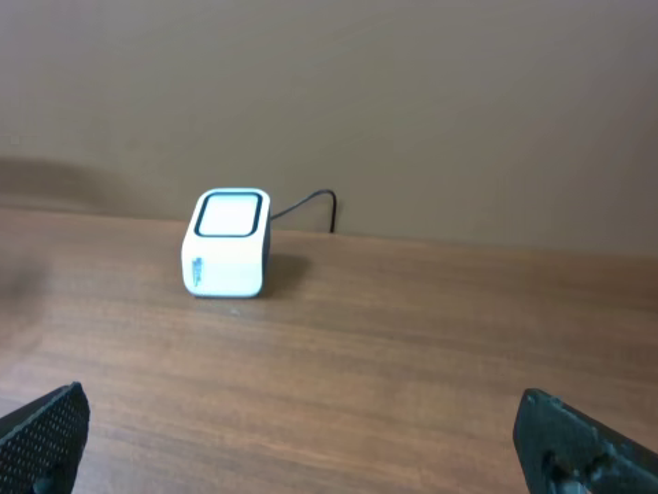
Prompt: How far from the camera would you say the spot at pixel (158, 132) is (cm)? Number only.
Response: 64.3

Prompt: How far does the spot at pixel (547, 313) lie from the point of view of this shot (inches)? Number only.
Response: 18.6

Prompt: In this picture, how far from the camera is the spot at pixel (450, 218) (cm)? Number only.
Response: 61.7

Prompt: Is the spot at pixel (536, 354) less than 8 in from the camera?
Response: no

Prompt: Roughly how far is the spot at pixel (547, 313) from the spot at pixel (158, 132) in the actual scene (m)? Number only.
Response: 0.561

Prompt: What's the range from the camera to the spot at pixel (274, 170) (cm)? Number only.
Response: 63.5

